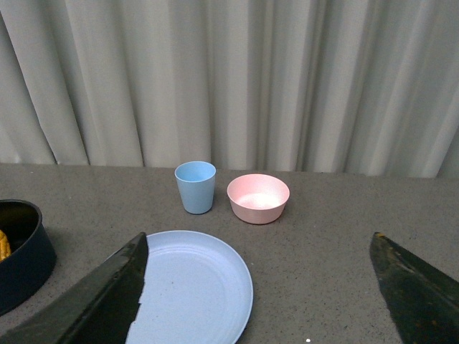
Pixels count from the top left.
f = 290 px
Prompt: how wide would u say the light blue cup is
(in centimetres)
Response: 6.5 centimeters.

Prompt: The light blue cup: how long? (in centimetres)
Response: 10.7 centimeters.

